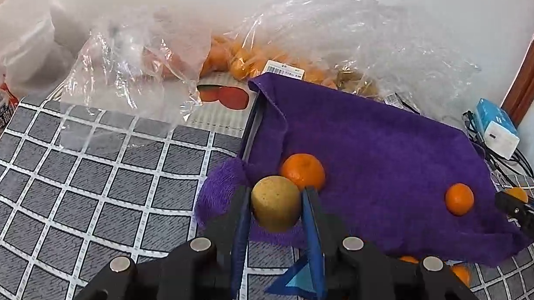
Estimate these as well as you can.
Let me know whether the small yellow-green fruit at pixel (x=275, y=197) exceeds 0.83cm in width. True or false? true
